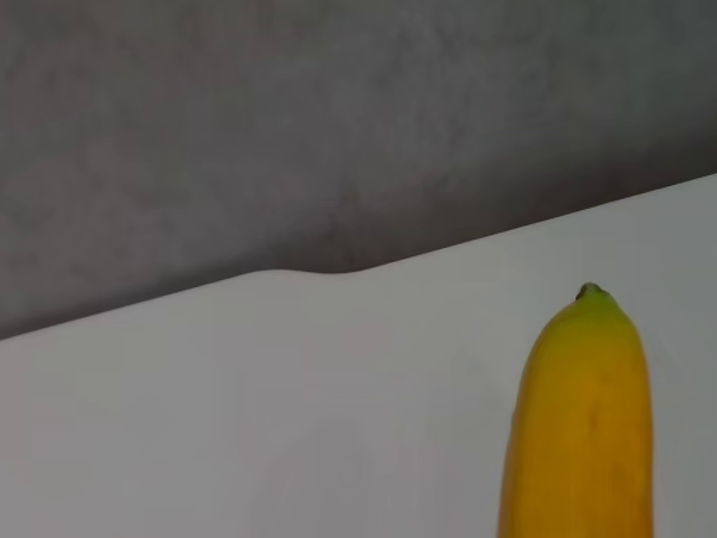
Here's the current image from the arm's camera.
What's the depth to point (612, 65)? 45.6 cm.
Roughly how far is point (391, 531) from the grey wall at pixel (364, 91) in the actual scene? 21.5 cm.
Report the depth value at point (161, 88). 40.5 cm.
Measure how much further back point (703, 143) is relative to the grey wall at pixel (364, 91). 6.9 cm.
How far does the camera sit from point (712, 116)? 49.2 cm.
How far away does point (675, 38) sit from the point where this was shot? 45.5 cm.
Depth ordering question: point (618, 233) in front of point (391, 531) relative to the camera? (Y/N) N.
